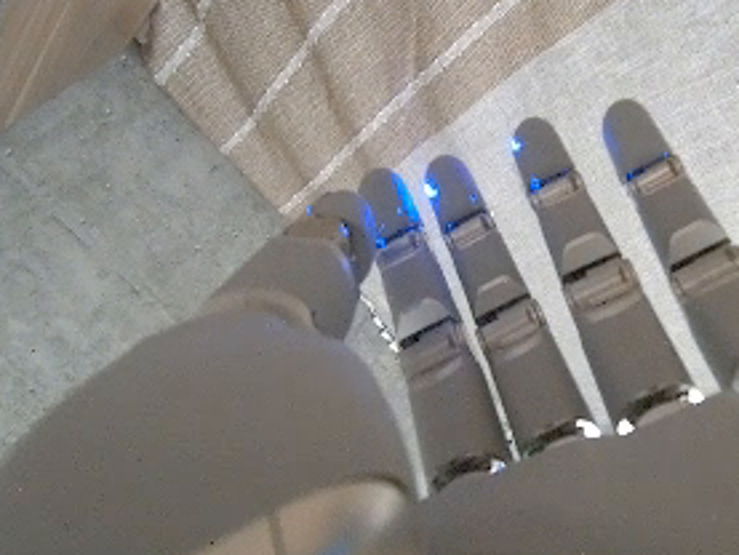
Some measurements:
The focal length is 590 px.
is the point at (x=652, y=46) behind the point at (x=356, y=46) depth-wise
No.
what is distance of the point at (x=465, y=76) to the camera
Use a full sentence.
The camera sees the point at (x=465, y=76) at a depth of 26.5in.
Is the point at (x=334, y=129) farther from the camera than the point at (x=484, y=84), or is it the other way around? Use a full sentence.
As for the point at (x=334, y=129) and the point at (x=484, y=84), the farther away is the point at (x=334, y=129).
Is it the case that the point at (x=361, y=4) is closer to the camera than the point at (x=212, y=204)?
Yes.
